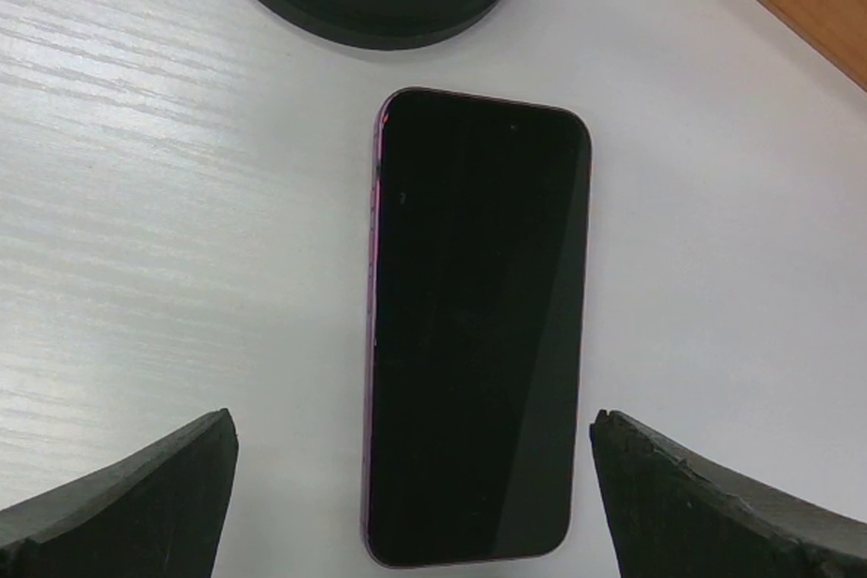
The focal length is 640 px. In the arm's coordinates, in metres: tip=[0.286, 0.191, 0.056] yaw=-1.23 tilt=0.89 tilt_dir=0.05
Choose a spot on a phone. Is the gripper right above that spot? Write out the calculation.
Phone: pixel (481, 160)
Going straight down, the gripper lands at: (367, 402)
Gap right in the picture ~ 0.036 m
Gap up in the picture ~ 0.073 m
Picture right, in the arm's axes = (cos(yaw), sin(yaw)) = (cos(-1.23), sin(-1.23)) = (0.334, -0.942)
Picture up, in the arm's axes = (-sin(yaw), cos(yaw)) = (0.942, 0.334)
Move = gap right * picture right + gap up * picture up = 0.036 * (0.334, -0.942) + 0.073 * (0.942, 0.334) = (0.081, -0.010) m
Goal = tip + move = (0.286, 0.191) + (0.081, -0.010) = (0.367, 0.181) m
Distance to move = sqrt(0.081**2 + (-0.010)**2) = 0.082 m
Lined up (within 0.02 m)? 0.082 >= 0.02, so no
